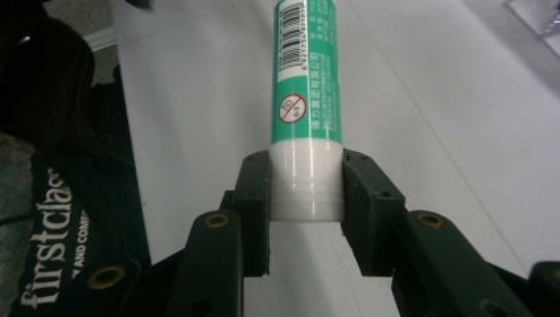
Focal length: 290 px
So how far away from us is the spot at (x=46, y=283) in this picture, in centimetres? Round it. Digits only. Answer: 18
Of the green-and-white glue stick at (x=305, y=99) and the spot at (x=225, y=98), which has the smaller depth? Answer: green-and-white glue stick at (x=305, y=99)
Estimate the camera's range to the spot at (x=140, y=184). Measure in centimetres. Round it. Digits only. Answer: 20
